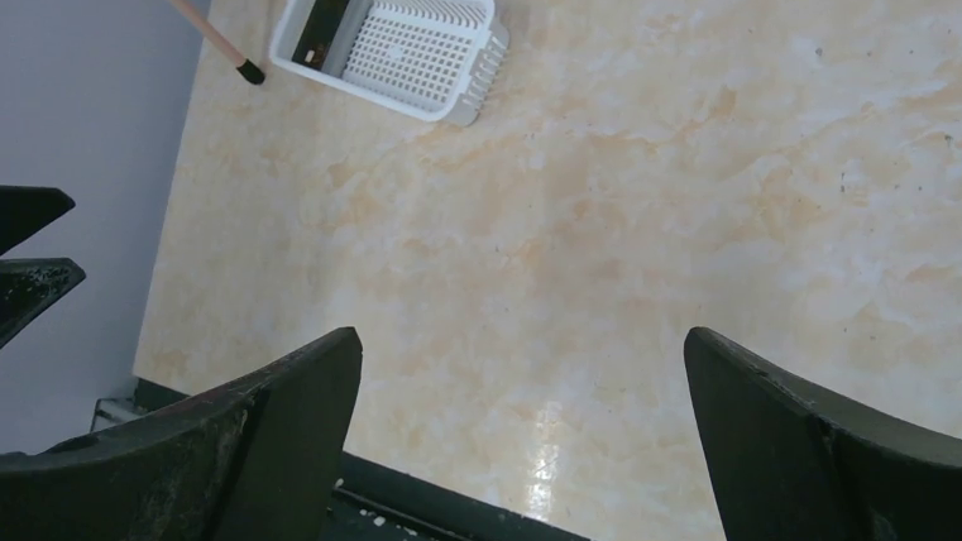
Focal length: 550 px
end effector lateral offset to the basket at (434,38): 84 millimeters to the left.
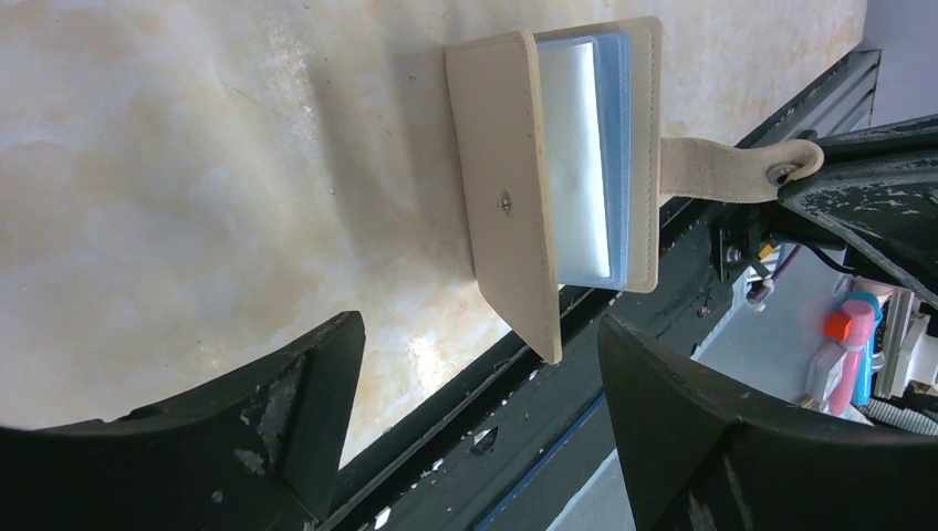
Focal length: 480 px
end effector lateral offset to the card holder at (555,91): 28 millimeters to the right.
